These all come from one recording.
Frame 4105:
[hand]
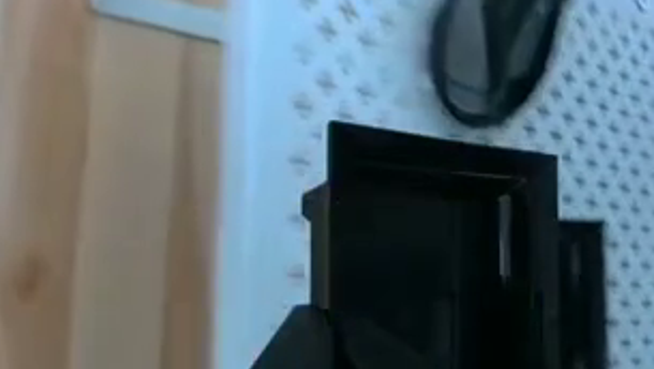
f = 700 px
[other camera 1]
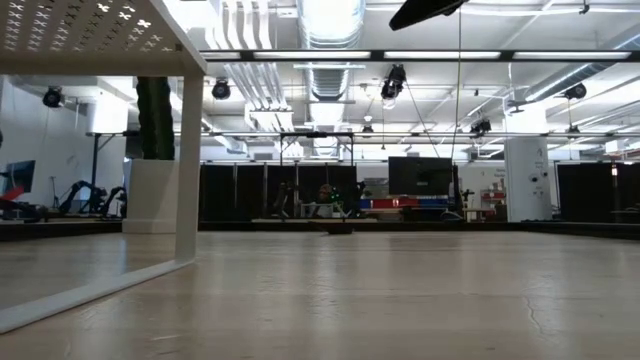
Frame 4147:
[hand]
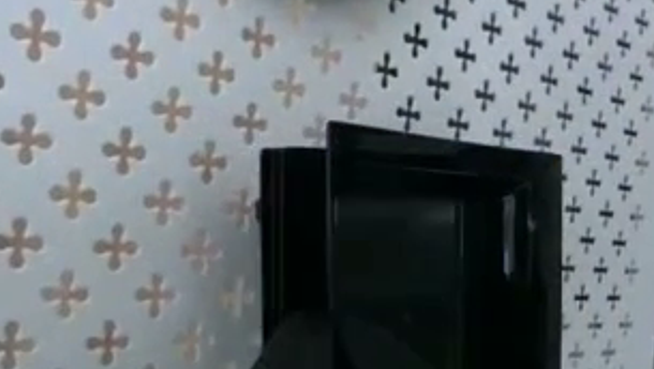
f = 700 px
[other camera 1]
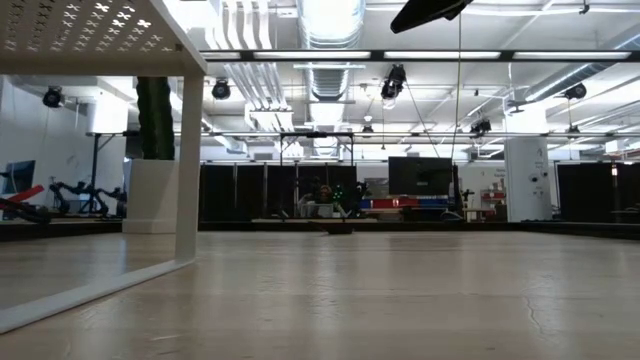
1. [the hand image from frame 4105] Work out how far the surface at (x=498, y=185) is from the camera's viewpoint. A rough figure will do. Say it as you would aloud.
Fourteen centimetres.
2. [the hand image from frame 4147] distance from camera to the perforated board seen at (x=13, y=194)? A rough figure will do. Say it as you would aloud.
Ten centimetres.
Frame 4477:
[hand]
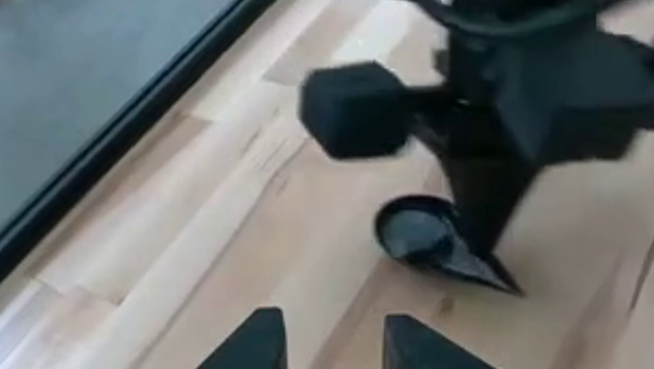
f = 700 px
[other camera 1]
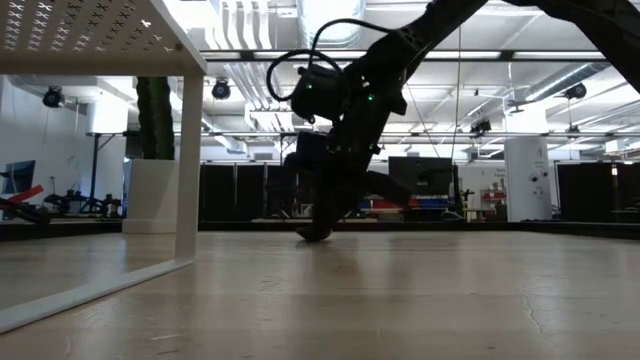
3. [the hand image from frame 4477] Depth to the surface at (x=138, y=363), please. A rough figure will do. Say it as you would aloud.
Thirty-eight centimetres.
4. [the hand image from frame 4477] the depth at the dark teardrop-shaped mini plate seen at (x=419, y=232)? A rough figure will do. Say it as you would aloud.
Thirty-nine centimetres.
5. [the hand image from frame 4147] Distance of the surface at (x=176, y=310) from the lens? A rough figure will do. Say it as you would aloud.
Twelve centimetres.
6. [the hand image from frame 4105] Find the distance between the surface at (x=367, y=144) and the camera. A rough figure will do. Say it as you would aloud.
Twelve centimetres.
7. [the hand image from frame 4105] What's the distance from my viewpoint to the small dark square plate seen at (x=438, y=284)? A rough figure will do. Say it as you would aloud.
Fourteen centimetres.
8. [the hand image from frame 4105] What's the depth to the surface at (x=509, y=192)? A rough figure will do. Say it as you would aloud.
Fourteen centimetres.
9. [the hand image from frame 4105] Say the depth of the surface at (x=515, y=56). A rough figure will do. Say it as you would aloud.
Twenty-four centimetres.
